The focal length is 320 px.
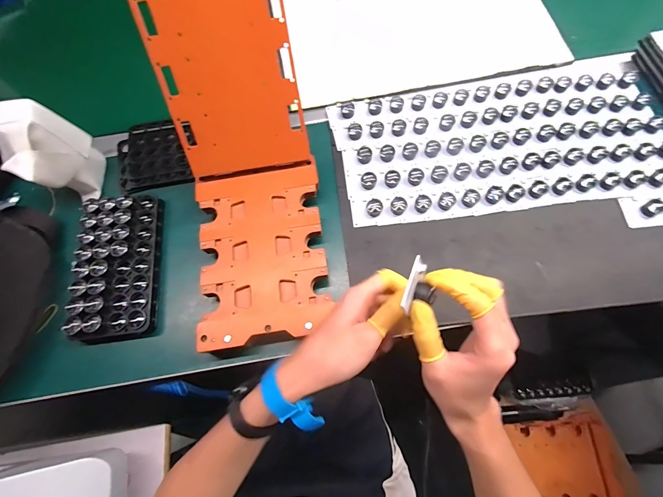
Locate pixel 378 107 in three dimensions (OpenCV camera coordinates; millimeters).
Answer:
(75, -224, 503)

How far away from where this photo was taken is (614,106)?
1.580 ft

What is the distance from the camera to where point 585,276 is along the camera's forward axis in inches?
16.33

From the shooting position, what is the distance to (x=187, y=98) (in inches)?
15.16

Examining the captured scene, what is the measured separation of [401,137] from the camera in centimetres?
49.4

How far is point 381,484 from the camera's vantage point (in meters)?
0.47

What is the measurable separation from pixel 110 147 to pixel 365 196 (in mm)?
411

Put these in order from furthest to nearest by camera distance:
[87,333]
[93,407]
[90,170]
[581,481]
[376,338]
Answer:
[581,481], [93,407], [90,170], [87,333], [376,338]

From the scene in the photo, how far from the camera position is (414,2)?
0.60 meters

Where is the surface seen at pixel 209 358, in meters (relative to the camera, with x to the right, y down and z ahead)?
(-0.157, 0.142, 0.412)

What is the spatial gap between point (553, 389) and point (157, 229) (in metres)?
0.97

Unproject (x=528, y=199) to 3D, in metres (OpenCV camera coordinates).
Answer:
(0.277, -0.069, 0.444)

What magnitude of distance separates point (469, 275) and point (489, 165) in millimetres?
248

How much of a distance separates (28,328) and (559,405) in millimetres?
1072

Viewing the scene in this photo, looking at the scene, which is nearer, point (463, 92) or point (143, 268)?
point (143, 268)

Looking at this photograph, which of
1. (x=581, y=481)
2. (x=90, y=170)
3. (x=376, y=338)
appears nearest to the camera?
(x=376, y=338)

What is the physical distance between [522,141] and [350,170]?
25.6 centimetres

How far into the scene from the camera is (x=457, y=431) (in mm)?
288

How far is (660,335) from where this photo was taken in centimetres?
71.5

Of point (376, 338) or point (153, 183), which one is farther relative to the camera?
point (153, 183)

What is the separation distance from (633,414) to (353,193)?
1275 millimetres

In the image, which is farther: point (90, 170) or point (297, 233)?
point (90, 170)

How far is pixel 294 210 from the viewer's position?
1.412 ft
